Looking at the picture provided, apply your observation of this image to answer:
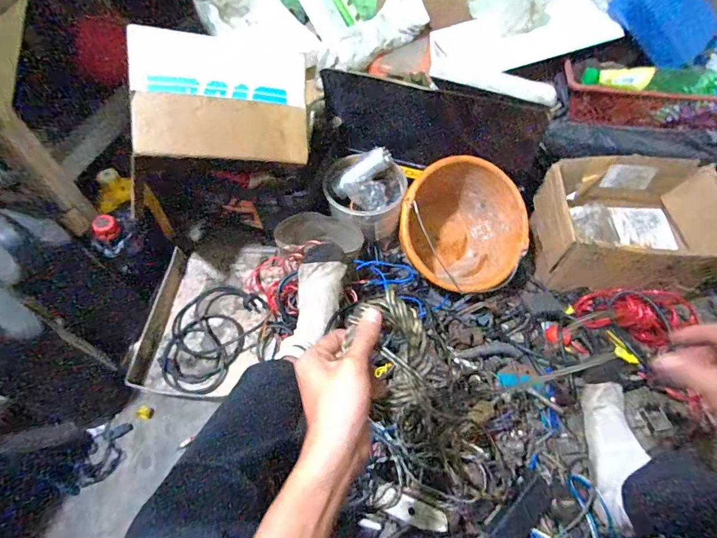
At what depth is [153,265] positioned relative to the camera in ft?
2.73

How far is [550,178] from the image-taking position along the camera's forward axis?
0.79m

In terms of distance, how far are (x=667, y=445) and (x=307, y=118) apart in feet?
2.62

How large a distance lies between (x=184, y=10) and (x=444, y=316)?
0.87 metres

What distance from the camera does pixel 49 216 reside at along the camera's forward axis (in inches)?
26.56

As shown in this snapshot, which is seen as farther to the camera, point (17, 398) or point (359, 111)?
point (359, 111)

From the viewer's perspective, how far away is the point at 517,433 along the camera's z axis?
661 mm

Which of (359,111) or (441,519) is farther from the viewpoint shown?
(359,111)

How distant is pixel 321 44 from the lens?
857 millimetres

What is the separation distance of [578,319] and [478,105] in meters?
0.45

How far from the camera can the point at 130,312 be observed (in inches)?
31.43

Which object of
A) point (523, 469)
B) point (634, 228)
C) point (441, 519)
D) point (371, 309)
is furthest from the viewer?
point (634, 228)

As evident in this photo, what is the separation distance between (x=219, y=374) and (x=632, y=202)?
0.90 metres

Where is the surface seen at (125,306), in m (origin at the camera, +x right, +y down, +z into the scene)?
(-0.451, 0.073, 0.788)

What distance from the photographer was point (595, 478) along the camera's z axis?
2.106ft

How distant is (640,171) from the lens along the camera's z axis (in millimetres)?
799

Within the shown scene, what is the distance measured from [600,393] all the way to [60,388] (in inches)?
35.33

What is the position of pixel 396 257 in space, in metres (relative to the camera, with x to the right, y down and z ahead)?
(0.080, -0.024, 0.869)

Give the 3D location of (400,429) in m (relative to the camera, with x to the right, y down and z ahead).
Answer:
(0.063, 0.245, 0.632)

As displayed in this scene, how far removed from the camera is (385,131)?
824mm

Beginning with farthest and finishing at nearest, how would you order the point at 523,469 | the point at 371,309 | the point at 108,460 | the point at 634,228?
1. the point at 634,228
2. the point at 108,460
3. the point at 523,469
4. the point at 371,309

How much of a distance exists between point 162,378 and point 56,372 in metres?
0.17

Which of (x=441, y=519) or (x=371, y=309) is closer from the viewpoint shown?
(x=371, y=309)
